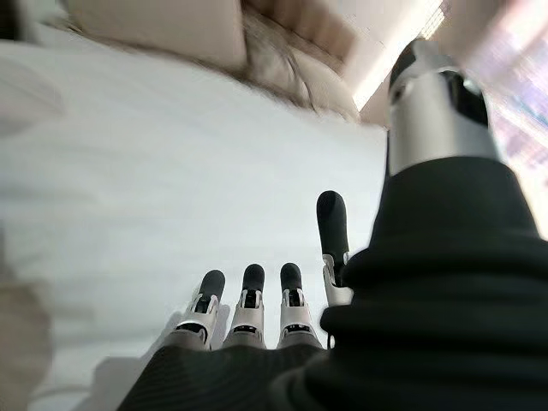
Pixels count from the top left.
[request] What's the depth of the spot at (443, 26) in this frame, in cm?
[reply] 218.9cm
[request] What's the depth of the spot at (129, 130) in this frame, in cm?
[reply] 34.3cm
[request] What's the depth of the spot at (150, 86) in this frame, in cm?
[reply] 41.3cm
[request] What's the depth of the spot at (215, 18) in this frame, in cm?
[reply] 90.2cm
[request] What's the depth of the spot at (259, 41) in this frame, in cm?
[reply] 105.2cm
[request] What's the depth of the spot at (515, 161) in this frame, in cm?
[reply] 235.7cm
